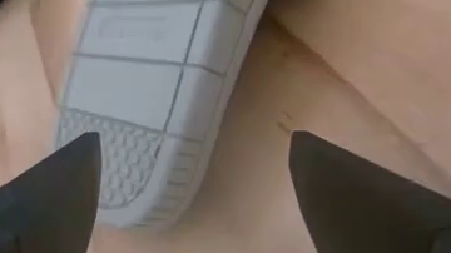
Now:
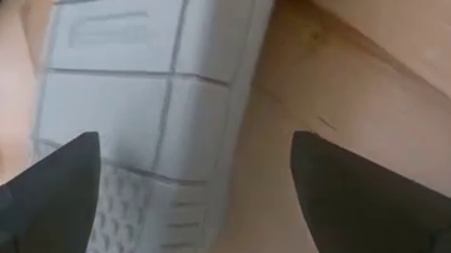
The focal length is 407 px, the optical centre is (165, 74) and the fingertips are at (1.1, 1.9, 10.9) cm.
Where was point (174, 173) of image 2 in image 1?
[180, 132]
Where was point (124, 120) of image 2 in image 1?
[144, 95]
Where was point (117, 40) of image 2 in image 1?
[140, 36]
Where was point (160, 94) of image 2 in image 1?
[175, 77]
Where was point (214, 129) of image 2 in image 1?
[210, 106]
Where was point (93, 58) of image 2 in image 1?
[120, 48]
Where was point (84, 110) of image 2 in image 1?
[109, 86]
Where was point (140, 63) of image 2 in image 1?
[159, 54]
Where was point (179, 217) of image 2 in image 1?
[181, 163]
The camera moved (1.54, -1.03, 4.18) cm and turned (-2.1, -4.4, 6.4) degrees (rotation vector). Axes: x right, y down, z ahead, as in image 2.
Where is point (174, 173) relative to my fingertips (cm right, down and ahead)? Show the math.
In image 1: (180, 132)
Lens distortion: small
Without the rotation = (180, 132) rotated by (2.1, 4.4, -6.4) degrees = (217, 113)
Disparity in y = 113 − 173 = -60 px
Pixels from centre = 113 − 74 = 39 px
Depth = (focal length × move down − pixels from centre × move ahead) / disparity = (407 × (-1.03) − 39 × 4.18) / (-60) = (-419.21 − 163.02) / (-60) = -582.23 / (-60) = 9.7 cm
Right of the camera = (x − centre x) × depth / focal length = (174 − 165) × 9.7 / 407 = 0.2 cm
Down from the camera = (y − centre y) × depth / focal length = (173 − 74) × 9.7 / 407 = 2.4 cm
From the fingertips = (right, down, depth) − fingertips = (0.2, 2.4, 9.7) − (1.1, 1.9, 10.9) = (-0.9, 0.5, -1.2) cm
Between the fingers? yes
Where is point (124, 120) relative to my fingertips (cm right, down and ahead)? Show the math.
In image 1: (144, 95)
Lens distortion: small
Without the rotation = (144, 95) rotated by (2.1, 4.4, -6.4) degrees = (177, 81)
Disparity in x = 177 − 124 = 53 px
Pixels from centre = 177 − 165 = 12 px
Depth = (focal length × move right − pixels from centre × move ahead) / disparity = (407 × 1.54 − 12 × 4.18) / 53 = (626.78 − 50.16) / 53 = 576.62 / 53 = 10.9 cm
Right of the camera = (x − centre x) × depth / focal length = (124 − 165) × 10.9 / 407 = -1.1 cm
Down from the camera = (y − centre y) × depth / focal length = (120 − 74) × 10.9 / 407 = 1.2 cm
From the fingertips = (right, down, depth) − fingertips = (-1.1, 1.2, 10.9) − (1.1, 1.9, 10.9) = (-2.2, -0.7, 0.0) cm
Between the fingers? maybe
